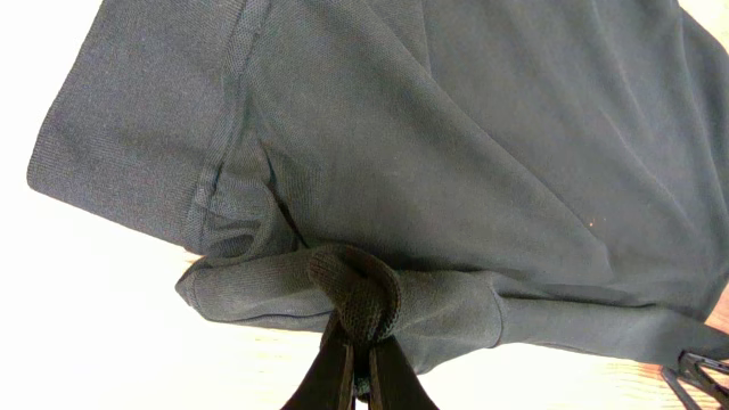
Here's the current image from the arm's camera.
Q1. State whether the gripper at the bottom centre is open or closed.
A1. Closed on the fabric

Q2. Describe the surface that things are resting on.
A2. A pale, brightly lit surface

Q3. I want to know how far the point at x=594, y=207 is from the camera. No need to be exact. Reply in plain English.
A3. About 12 in.

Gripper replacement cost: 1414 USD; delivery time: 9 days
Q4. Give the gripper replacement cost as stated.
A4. The gripper replacement cost is 1414 USD.

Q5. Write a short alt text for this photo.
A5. A robot gripper pinches a fold of dark grey fabric lying on a pale surface.

